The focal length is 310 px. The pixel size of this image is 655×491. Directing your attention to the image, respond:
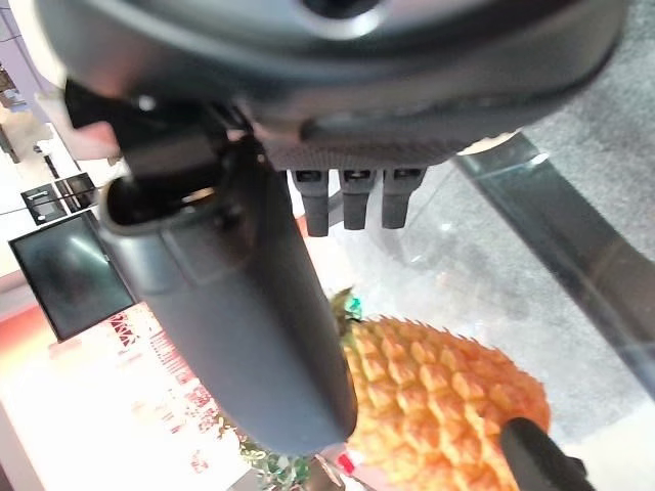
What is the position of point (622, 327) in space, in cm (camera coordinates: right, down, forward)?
(25.4, 6.4, 25.6)

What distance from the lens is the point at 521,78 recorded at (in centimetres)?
4.4

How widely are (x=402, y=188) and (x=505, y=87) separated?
86 mm

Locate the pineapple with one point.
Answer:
[449, 398]

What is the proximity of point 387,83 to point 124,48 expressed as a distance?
0.035 meters

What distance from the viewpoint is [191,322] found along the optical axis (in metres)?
0.060

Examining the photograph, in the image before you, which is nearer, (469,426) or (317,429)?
(317,429)

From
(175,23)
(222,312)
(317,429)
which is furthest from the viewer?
(317,429)

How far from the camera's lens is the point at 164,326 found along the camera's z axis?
0.064 m

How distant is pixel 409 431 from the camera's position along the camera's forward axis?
6.15 inches

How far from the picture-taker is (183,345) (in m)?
0.065

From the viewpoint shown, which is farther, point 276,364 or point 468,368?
point 468,368

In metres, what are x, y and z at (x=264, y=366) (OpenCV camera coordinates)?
(-0.014, 0.026, 0.069)

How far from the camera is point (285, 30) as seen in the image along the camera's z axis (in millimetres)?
38

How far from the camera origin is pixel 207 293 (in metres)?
0.056

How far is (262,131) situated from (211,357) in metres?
0.048

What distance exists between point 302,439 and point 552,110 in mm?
93

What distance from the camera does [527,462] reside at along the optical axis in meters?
0.128
